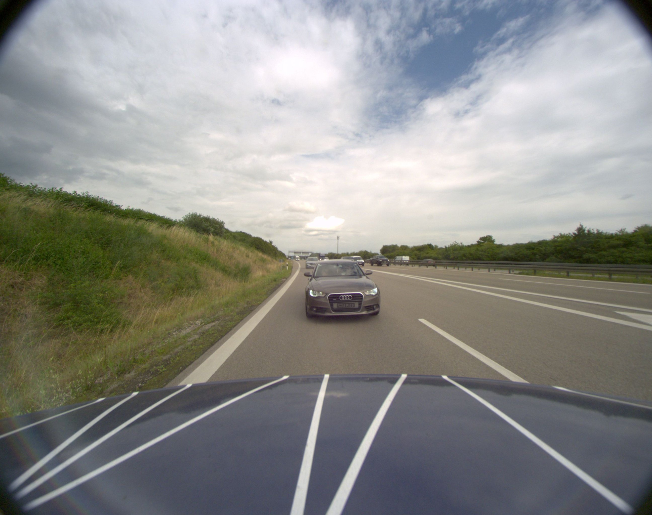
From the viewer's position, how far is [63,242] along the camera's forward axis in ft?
24.6

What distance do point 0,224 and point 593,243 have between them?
4798 centimetres

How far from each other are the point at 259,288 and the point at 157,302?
456 centimetres

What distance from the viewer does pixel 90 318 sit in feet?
19.2

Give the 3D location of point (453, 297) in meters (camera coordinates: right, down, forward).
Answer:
(4.88, 1.46, 8.86)

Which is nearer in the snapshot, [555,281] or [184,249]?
[555,281]

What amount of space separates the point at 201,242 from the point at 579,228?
150ft

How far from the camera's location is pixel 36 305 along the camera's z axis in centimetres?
537

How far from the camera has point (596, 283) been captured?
501 inches

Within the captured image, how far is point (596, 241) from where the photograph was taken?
28.5m

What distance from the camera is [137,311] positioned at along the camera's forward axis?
756 centimetres

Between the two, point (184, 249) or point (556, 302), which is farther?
point (184, 249)

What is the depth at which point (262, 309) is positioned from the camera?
7.57m

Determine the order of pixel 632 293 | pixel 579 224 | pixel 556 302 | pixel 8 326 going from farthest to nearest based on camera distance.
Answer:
pixel 579 224, pixel 632 293, pixel 556 302, pixel 8 326

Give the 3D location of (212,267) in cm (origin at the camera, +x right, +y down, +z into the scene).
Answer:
(-843, 51, 1685)

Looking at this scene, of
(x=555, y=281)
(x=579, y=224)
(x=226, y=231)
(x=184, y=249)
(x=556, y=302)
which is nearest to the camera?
(x=556, y=302)

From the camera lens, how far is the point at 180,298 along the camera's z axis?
9.82m

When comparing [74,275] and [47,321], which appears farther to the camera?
[74,275]

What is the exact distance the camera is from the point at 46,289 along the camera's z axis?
6172mm

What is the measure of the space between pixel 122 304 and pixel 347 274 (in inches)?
293

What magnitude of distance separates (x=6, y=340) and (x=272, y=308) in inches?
221

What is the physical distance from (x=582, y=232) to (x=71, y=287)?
1853 inches

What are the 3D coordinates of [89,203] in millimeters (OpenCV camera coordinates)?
(-20442, -4840, 19676)
